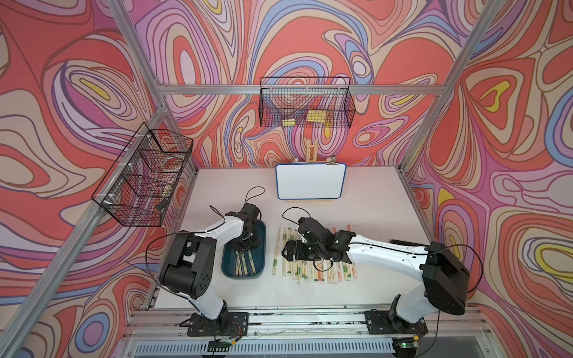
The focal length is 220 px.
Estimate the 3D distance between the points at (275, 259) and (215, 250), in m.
0.440
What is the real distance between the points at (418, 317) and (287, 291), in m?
0.438
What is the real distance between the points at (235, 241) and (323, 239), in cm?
37.2
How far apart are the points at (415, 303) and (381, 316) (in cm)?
25.8
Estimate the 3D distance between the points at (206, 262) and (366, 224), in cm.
76.9
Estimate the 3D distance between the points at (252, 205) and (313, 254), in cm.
27.8
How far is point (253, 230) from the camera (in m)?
0.869
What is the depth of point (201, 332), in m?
0.734
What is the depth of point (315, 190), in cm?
100.7
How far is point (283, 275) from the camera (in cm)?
85.6
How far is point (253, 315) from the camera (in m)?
0.779
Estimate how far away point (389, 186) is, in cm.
114.7
